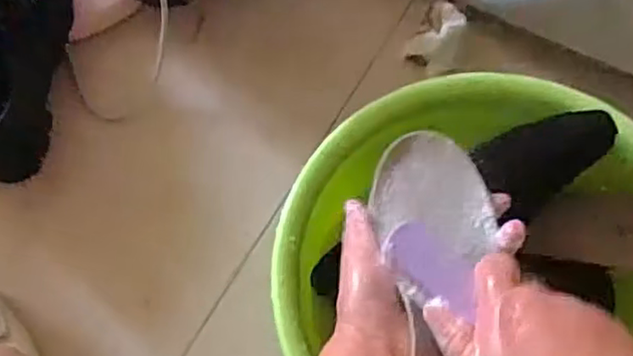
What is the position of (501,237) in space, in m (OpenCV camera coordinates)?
(0.123, 0.042, 0.461)

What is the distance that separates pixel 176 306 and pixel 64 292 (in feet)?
0.376

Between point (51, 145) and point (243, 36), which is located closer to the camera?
point (51, 145)

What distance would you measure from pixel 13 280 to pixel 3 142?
14.1 cm

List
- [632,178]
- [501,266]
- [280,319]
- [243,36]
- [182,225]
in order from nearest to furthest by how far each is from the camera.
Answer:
[501,266], [280,319], [632,178], [182,225], [243,36]

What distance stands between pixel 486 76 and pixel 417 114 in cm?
6.2

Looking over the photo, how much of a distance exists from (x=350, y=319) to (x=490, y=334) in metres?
0.081

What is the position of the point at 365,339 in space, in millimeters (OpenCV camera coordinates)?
(29, 98, 393)

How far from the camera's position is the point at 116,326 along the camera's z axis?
2.007 feet

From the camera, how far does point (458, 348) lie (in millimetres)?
375

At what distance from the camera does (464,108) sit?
579 mm

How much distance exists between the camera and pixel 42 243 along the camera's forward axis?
2.099ft

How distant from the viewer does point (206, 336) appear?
25.02 inches

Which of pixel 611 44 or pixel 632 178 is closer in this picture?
pixel 632 178

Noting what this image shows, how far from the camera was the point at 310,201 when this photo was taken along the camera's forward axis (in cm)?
54.0

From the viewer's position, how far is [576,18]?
0.682m

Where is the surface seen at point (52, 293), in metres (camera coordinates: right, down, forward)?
(-0.267, 0.116, 0.617)

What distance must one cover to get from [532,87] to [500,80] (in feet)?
0.085

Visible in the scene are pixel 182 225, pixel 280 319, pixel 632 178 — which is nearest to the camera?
pixel 280 319

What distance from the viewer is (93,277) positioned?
630 millimetres

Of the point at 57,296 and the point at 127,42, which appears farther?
the point at 127,42

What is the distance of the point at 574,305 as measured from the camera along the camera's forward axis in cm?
37.0

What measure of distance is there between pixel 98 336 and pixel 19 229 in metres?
0.149
